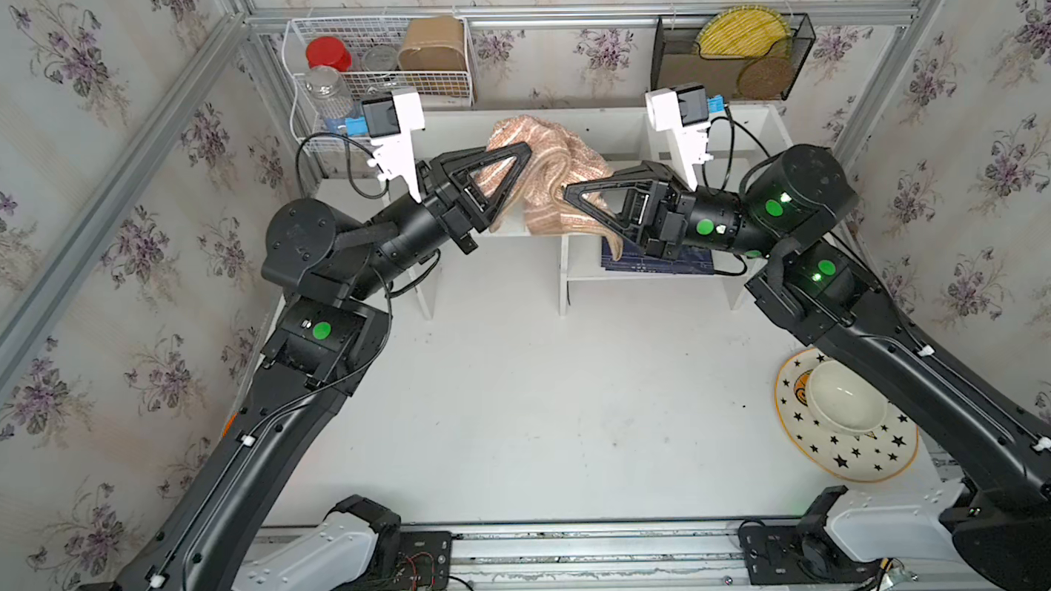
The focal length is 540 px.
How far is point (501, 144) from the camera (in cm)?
48.9
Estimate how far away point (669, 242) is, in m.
0.462
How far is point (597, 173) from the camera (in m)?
0.486
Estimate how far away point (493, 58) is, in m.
1.065
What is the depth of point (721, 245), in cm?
49.4
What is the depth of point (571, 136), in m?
0.516
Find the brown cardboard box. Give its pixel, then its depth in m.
(438, 44), 0.884 m
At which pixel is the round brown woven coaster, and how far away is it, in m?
(763, 78), 0.991 m
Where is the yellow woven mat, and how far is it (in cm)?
(735, 34), 96.7 cm
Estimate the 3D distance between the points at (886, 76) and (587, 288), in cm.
71.9
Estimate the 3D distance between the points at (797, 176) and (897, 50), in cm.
80.2
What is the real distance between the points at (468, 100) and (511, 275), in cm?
33.7
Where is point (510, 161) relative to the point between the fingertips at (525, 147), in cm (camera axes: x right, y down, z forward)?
-1.4, 1.4, -0.7
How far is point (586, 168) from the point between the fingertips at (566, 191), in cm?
2.7
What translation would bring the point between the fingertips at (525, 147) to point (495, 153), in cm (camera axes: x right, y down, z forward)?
-2.6, 0.8, -1.9
